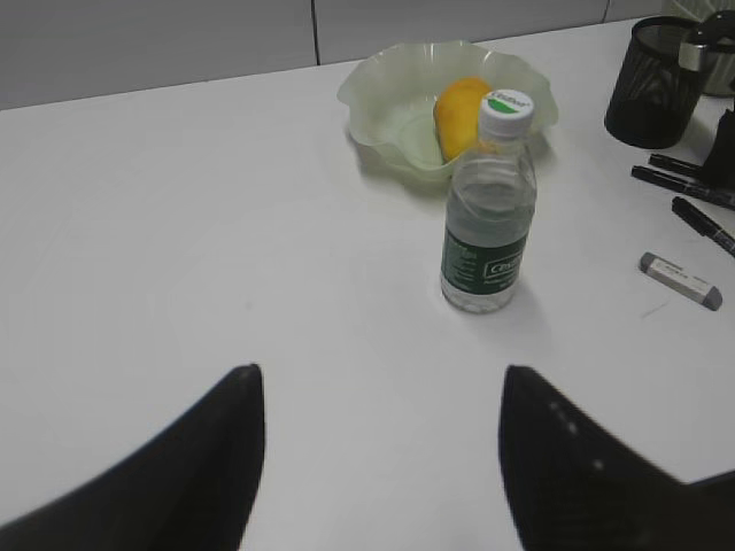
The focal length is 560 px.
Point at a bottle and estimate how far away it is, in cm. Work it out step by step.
Location: (490, 206)
Edge pixels: (450, 192), (532, 209)
Size in the image = √((532 − 450)² + (209 − 192)²) = 84 px
True size ≈ 5.4 cm
Depth = focal length × true size / size in the image = 560 × 5.4 / 84 = 36.0 cm
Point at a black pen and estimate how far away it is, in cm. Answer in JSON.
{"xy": [708, 229], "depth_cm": 48.5}
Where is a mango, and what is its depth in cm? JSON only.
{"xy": [457, 103], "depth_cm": 53.9}
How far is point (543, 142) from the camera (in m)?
0.58
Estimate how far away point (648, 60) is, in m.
0.52
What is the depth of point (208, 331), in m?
0.43
